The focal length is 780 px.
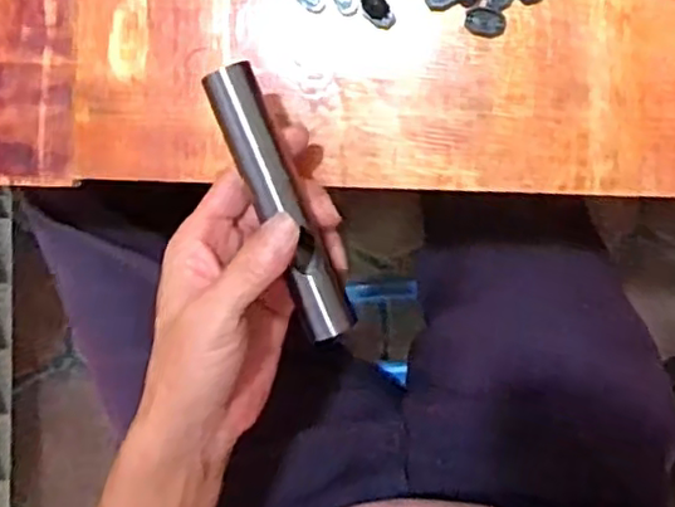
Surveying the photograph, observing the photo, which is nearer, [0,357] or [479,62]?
[479,62]

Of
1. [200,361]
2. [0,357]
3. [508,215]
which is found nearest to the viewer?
[200,361]

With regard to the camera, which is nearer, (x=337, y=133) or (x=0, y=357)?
(x=337, y=133)

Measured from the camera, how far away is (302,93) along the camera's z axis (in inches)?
17.12

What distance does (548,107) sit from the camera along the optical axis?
0.419 m

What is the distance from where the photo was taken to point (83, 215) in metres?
0.656

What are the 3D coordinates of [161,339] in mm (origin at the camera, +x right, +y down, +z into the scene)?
(-85, 40, 386)

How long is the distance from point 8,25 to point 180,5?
10.4cm

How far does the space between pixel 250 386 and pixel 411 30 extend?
0.685 feet

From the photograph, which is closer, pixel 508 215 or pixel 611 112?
pixel 611 112

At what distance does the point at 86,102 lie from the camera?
44.5cm

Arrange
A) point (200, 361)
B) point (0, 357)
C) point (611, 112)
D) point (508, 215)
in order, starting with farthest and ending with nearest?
point (0, 357) → point (508, 215) → point (611, 112) → point (200, 361)

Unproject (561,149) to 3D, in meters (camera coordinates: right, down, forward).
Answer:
(0.121, -0.057, 0.423)

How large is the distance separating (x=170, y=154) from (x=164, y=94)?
3.4cm

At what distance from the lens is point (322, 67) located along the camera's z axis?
1.424ft

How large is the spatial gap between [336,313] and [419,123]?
0.118 metres

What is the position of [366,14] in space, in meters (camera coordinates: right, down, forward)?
(0.016, -0.133, 0.423)

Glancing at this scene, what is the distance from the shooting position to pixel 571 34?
415mm

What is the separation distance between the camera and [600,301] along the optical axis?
640 mm

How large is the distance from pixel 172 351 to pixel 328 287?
80 millimetres

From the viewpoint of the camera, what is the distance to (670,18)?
1.347 feet

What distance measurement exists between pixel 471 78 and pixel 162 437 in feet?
0.799

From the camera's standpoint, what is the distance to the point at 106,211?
0.667m
